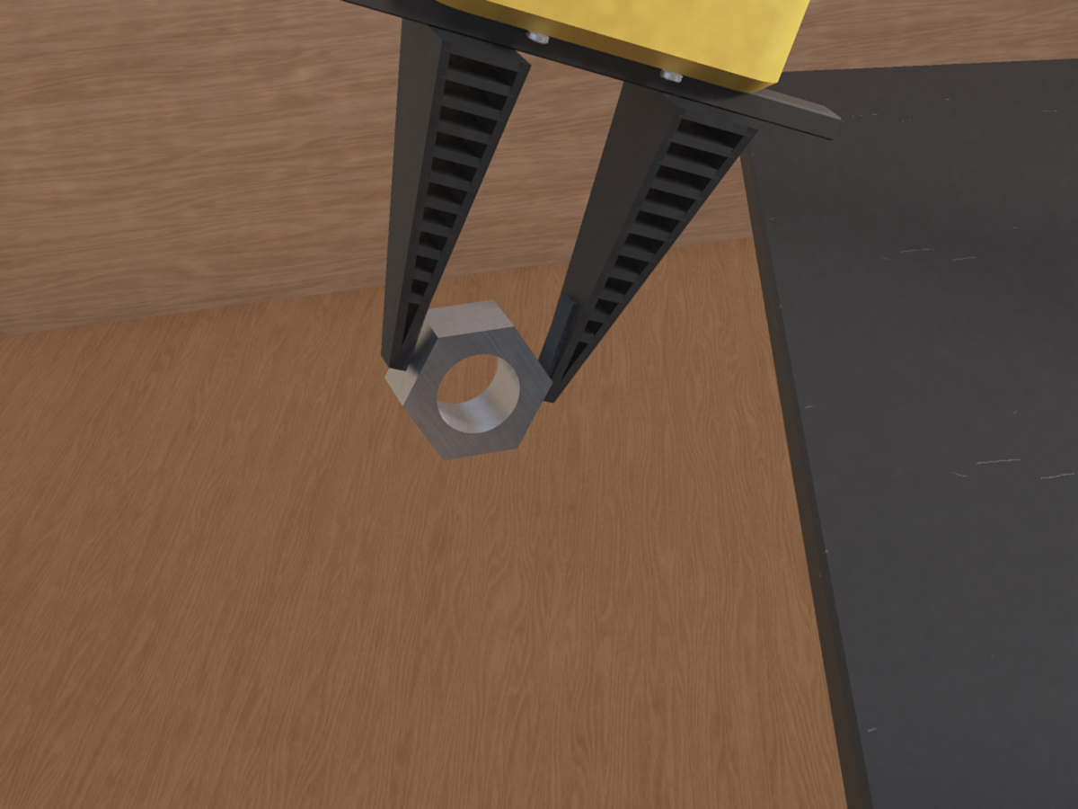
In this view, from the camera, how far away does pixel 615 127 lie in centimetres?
53.5

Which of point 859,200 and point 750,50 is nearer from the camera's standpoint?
point 750,50

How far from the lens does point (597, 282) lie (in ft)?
1.735

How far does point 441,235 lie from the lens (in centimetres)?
51.5

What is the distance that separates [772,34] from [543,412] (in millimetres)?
1997

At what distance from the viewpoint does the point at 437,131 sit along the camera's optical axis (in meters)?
0.513

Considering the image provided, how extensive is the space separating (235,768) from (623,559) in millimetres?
480

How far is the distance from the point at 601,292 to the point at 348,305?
7.774ft

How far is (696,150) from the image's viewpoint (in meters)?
0.532

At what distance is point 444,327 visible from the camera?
0.527 metres

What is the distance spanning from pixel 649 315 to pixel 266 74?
0.565 meters

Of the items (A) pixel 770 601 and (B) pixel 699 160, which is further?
(A) pixel 770 601

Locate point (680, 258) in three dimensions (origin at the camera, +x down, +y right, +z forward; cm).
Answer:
(-19.3, 18.7, 298.6)

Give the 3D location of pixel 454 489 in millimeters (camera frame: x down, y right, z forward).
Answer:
(87, -87, 2321)

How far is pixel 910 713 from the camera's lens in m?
0.544

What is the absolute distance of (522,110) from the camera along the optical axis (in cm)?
291.3

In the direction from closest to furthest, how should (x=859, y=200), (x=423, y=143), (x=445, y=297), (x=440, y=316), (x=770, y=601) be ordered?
1. (x=423, y=143)
2. (x=440, y=316)
3. (x=859, y=200)
4. (x=770, y=601)
5. (x=445, y=297)
